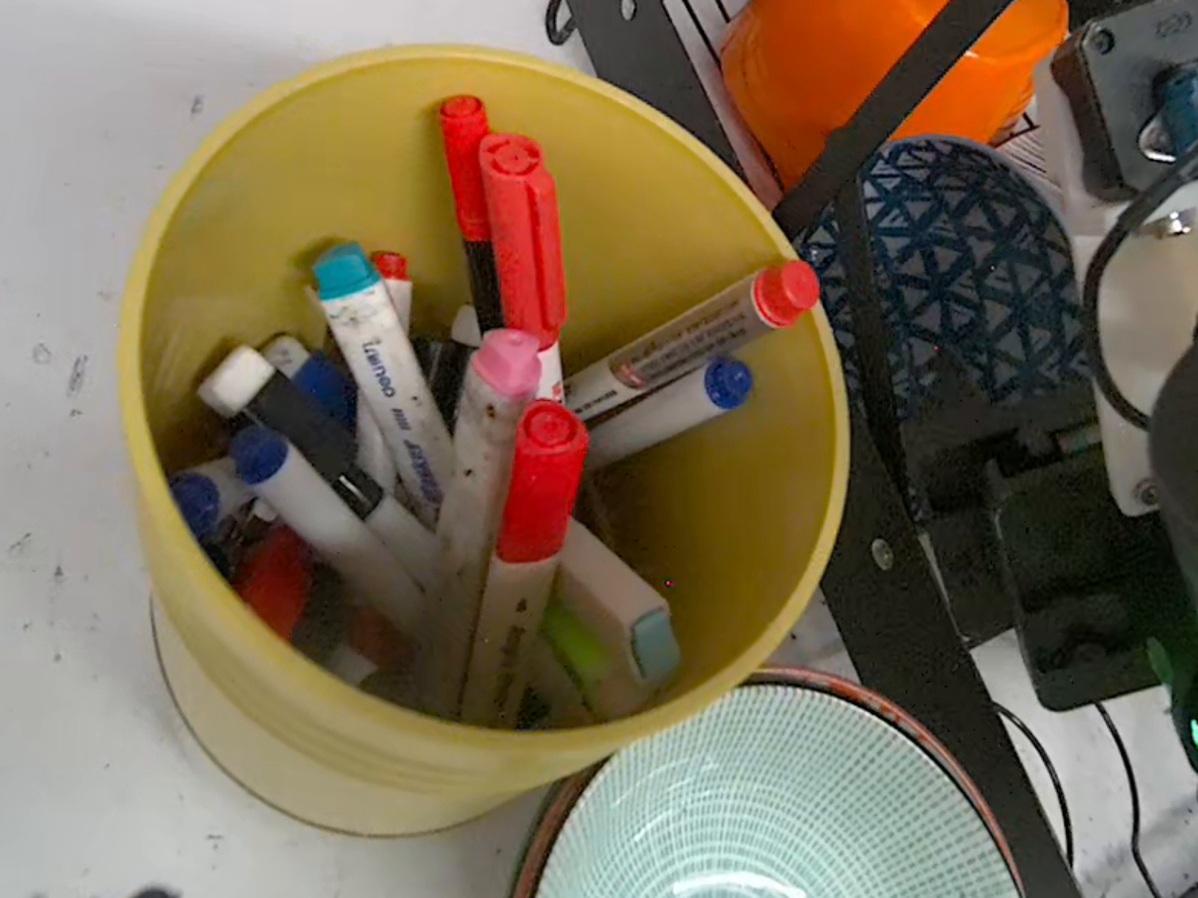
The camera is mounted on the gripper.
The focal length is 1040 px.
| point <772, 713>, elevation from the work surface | 8 centimetres. |
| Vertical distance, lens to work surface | 30 centimetres. |
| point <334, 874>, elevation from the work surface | 0 centimetres. |
